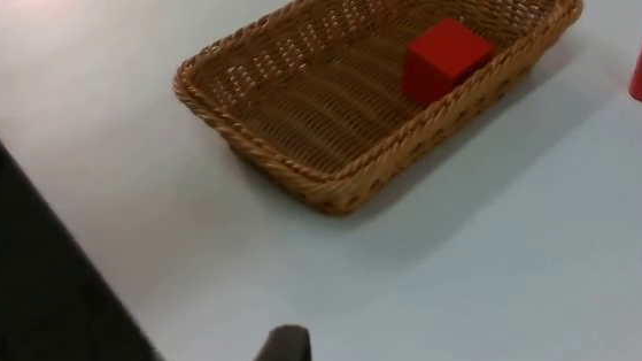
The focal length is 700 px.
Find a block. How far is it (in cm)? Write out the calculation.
Pixel: (442, 56)
Endpoints: (402, 88), (473, 33)
Size in the image = √((473 - 402)² + (88 - 33)²) = 90 px
Actual size ≈ 6.8 cm
Distance from the camera = focal length × actual size / size in the image = 700 × 6.8 / 90 = 52.9 cm
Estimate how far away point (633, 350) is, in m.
0.415
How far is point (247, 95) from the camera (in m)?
0.570
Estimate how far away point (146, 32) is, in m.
0.669
